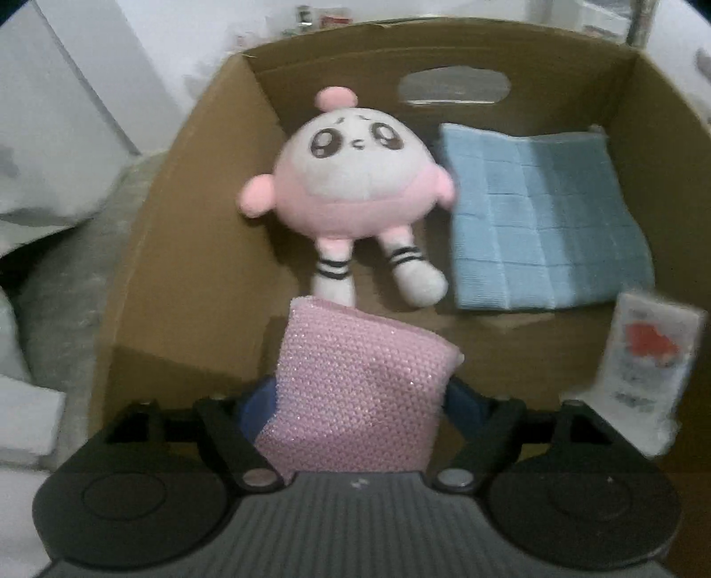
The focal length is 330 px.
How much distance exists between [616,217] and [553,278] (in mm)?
69

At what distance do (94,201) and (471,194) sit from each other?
129.4 cm

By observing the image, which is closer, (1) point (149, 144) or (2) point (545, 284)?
(2) point (545, 284)

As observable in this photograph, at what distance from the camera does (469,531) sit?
0.045 meters

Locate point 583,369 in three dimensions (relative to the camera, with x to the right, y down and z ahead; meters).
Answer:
(0.130, 0.040, 0.155)

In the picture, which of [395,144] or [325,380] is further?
[395,144]

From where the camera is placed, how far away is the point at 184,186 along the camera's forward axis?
0.128m

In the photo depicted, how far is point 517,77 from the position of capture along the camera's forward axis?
154 mm

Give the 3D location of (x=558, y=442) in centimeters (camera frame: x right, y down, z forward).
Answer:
(4.7, 3.4, 6.2)

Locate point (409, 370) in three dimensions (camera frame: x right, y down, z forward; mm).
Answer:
(19, 26, 116)

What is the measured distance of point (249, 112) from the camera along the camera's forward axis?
0.554 ft

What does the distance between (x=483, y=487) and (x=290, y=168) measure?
163 mm

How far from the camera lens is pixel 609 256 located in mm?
160

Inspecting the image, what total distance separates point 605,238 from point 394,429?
0.174 metres

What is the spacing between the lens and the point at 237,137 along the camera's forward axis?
0.531 feet

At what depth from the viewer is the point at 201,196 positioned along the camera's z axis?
5.50 inches

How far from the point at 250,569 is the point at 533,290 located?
0.597 feet

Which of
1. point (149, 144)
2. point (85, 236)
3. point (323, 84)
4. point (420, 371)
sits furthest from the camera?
point (149, 144)

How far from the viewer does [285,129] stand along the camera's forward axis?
21.1cm

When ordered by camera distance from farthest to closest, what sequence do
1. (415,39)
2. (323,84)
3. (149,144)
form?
(149,144)
(323,84)
(415,39)

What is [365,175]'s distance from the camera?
0.152m

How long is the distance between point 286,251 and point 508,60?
194mm

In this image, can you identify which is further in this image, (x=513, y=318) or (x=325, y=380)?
(x=513, y=318)
